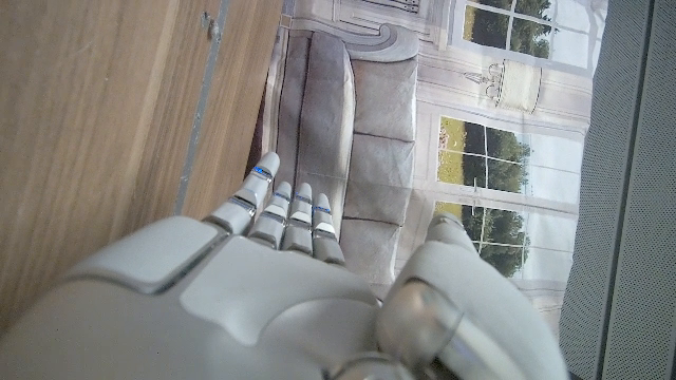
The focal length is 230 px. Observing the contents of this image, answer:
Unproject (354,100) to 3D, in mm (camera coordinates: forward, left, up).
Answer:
(525, -28, 202)

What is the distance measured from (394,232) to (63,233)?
0.529 m

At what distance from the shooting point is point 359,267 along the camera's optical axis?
568mm

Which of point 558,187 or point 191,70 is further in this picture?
point 558,187

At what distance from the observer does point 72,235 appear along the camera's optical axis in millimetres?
133

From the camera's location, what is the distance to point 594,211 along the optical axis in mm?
1038

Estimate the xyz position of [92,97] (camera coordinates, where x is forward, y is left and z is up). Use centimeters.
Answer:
(12.8, 13.5, 5.1)

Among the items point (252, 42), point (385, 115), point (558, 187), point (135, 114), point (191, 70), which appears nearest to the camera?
point (135, 114)

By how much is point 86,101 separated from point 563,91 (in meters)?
0.900

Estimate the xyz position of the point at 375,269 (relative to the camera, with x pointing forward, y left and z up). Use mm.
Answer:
(573, -82, -161)

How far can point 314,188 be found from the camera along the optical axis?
0.548 meters

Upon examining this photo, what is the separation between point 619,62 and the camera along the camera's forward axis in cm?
92.7

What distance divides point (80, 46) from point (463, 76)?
668 mm

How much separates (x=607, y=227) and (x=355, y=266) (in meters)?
1.208

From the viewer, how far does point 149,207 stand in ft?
0.651

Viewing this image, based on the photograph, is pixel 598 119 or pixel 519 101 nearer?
pixel 519 101

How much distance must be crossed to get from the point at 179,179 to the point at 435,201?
0.488 meters

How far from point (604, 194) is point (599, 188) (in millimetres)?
33

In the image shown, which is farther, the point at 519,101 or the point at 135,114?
the point at 519,101

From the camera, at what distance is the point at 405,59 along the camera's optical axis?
560mm

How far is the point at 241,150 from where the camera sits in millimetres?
442

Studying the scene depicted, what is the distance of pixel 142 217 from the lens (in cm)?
19.2

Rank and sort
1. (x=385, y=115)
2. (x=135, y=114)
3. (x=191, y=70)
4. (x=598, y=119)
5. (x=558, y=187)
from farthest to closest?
(x=598, y=119) → (x=558, y=187) → (x=385, y=115) → (x=191, y=70) → (x=135, y=114)
